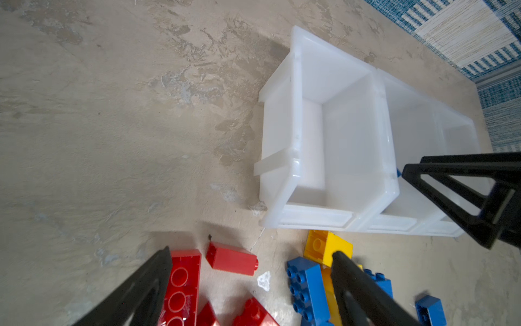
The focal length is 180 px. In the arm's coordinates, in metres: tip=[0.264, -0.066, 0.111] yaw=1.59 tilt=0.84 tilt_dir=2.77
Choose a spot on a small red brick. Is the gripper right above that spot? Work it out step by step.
Small red brick: at (231, 258)
Spot straight below the gripper: (218, 246)
Error right in the image ≈ 0.012 m
Error up in the image ≈ -0.009 m
Image right, in the arm's axes = (cos(yaw), sin(yaw)) = (cos(1.59), sin(1.59)) = (-0.019, 1.000)
Image up, in the arm's axes = (-sin(yaw), cos(yaw)) = (-1.000, -0.019)
Move = error right * image right + error up * image up = 0.012 * (-0.019, 1.000) + (-0.009) * (-1.000, -0.019) = (0.009, 0.012) m
Goal = tip + move = (0.264, -0.066) + (0.009, 0.012) = (0.273, -0.054) m
Distance to move = sqrt(0.009^2 + 0.012^2) = 0.015 m
Lined up (within 0.02 m)? 0.015 < 0.02, so yes
